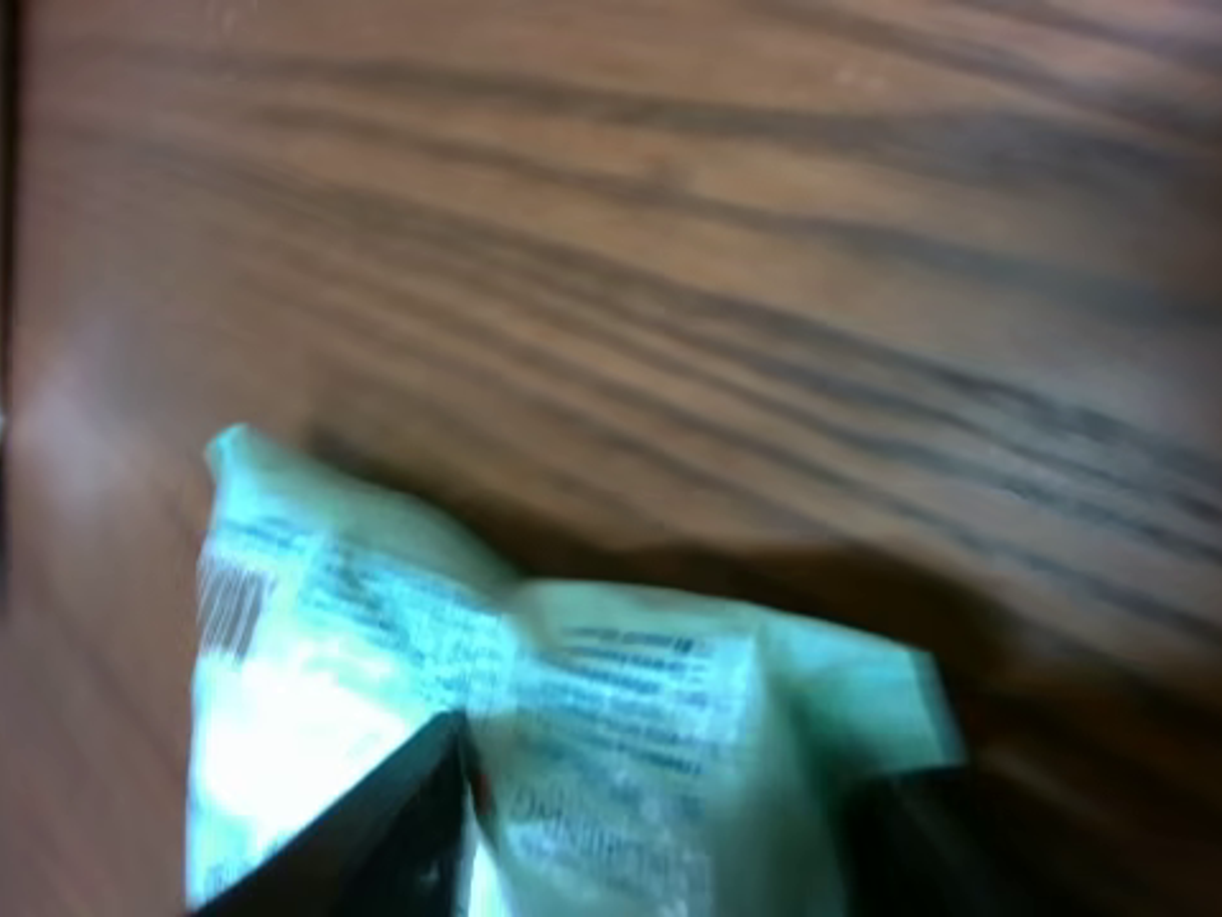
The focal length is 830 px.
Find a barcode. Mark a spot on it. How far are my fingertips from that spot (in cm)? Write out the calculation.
Where the fingertips would meet: at (655, 758), depth: about 9.5 cm
Barcode: at (238, 587), depth: about 11.4 cm
Forward = object depth - fingertip depth = 11.4 - 9.5 = 1.9 cm
Right of the fingertips: about -5.8 cm
Down from the fingertips: about -1.6 cm
Straight-line distance = sqrt(forward^2 + right^2 + down^2) = sqrt(1.9^2 + (-5.8)^2 + (-1.6)^2) = 6.3 cm
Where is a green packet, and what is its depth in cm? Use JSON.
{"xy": [683, 717], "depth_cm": 7.9}
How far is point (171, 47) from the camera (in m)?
0.162
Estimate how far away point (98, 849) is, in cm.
23.7
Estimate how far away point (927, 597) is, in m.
0.089
